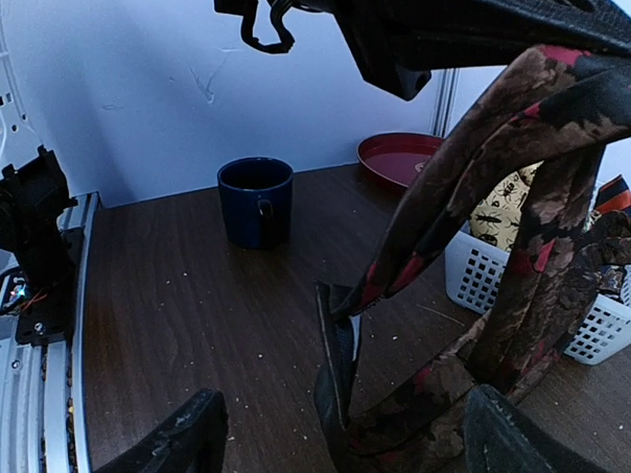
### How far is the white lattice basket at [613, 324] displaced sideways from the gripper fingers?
right 23.7 cm

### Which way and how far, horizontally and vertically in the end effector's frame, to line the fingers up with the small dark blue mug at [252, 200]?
left 9.3 cm, down 4.0 cm

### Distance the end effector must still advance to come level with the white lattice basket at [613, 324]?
around 11.8 cm

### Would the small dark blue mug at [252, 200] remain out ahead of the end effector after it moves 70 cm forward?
no

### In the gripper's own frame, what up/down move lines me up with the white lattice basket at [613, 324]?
down 9.0 cm

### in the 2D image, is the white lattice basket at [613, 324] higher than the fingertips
yes

